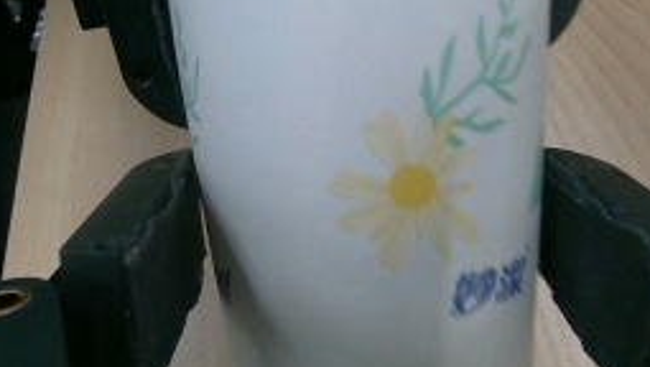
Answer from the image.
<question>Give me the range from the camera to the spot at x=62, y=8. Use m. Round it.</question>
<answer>0.27 metres.</answer>
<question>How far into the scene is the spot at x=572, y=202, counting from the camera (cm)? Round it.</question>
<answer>8 centimetres.</answer>
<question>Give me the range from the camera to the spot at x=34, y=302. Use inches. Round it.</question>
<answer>3 inches.</answer>
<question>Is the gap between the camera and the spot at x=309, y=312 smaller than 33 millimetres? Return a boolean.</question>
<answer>False</answer>
